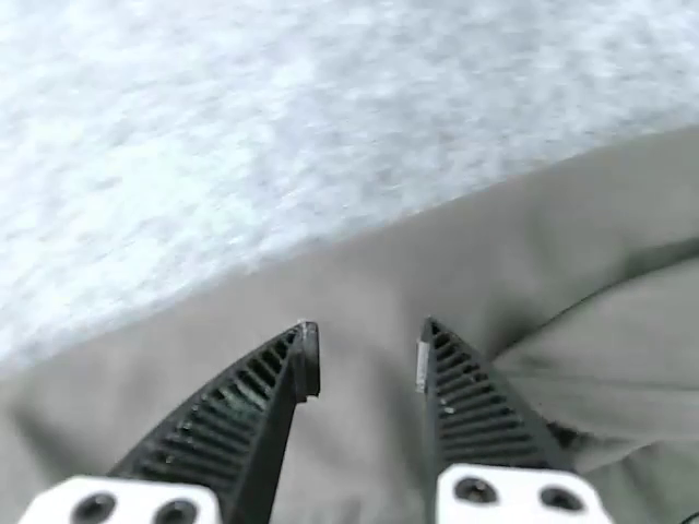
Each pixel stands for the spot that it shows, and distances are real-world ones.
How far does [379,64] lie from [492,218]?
69 mm

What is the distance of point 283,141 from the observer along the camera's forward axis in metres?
0.181

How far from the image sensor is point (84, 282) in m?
0.186

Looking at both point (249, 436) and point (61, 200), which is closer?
point (249, 436)

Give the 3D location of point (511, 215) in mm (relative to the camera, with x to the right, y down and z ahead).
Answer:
(64, -15, 180)

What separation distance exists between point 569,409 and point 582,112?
10.5cm

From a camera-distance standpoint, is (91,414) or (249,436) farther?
(91,414)

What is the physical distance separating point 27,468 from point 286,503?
0.334 ft

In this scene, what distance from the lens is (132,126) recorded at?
0.180 metres

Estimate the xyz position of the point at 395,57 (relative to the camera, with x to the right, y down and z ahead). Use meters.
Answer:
(0.022, -0.072, 0.180)

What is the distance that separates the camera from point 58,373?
7.45 inches

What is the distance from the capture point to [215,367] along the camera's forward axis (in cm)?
18.7

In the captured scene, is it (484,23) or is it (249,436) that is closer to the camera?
(249,436)

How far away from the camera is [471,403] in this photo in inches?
3.79

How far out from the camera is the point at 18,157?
18.1cm

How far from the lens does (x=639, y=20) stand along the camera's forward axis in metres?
0.180

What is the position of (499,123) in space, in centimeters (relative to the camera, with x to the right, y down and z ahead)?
(5.9, -4.8, 18.0)

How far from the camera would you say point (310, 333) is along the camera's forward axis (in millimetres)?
129

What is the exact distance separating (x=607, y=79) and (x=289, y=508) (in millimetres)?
198

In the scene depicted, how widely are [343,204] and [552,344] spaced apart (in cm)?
9.0

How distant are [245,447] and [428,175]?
0.401 feet
